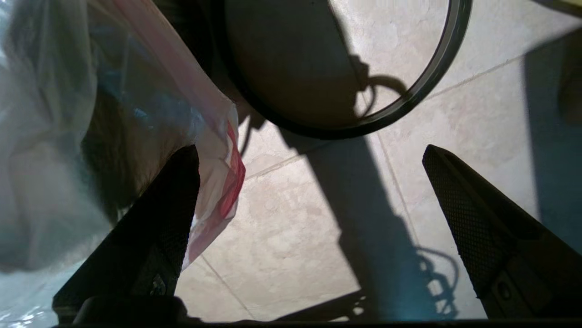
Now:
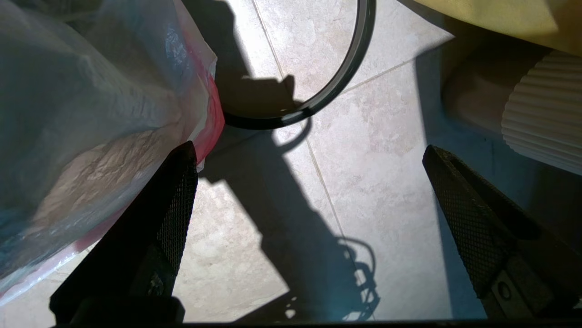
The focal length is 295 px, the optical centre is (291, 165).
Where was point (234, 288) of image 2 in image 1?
[305, 280]
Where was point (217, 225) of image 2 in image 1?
[290, 224]
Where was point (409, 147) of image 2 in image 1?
[508, 157]
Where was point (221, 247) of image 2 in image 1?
[294, 244]
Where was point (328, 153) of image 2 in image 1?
[406, 162]
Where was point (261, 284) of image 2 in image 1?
[331, 280]
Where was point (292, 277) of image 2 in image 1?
[361, 278]
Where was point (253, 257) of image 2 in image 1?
[324, 255]
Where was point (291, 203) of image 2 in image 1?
[363, 209]
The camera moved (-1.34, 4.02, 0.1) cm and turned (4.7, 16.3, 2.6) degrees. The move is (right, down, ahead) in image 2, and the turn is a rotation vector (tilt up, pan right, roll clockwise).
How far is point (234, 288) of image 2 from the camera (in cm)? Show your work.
Same point in image 1: (305, 280)
Lens distortion: small
Without the rotation = (305, 280) rotated by (-4.7, -16.3, -2.6) degrees = (225, 314)
Shift in y = 314 - 288 = 26 px
Pixels from centre = 314 - 165 = 149 px
Depth = (focal length × move down - pixels from centre × move ahead) / shift = (295 × 4.02 - 149 × 0.1) / 26 = (1185.9 - 14.9) / 26 = 1171 / 26 = 45.0 cm
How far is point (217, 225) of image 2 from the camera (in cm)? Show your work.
Same point in image 1: (290, 224)
Lens distortion: small
Without the rotation = (290, 224) rotated by (-4.7, -16.3, -2.6) degrees = (206, 255)
Shift in y = 255 - 225 = 30 px
Pixels from centre = 255 - 165 = 90 px
Depth = (focal length × move down - pixels from centre × move ahead) / shift = (295 × 4.02 - 90 × 0.1) / 30 = (1185.9 - 9) / 30 = 1176.9 / 30 = 39.2 cm
